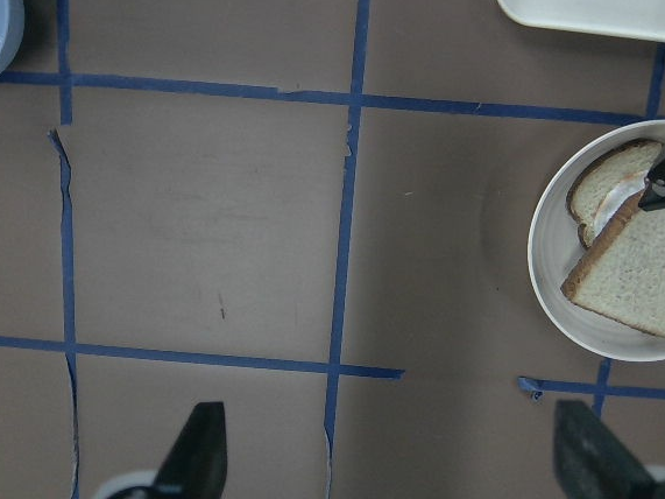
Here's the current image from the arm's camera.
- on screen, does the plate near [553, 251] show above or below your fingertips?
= above
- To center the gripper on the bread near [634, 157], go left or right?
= right
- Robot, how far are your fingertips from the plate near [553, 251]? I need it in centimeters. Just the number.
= 34.2
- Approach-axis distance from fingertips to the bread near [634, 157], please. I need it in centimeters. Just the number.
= 28.2
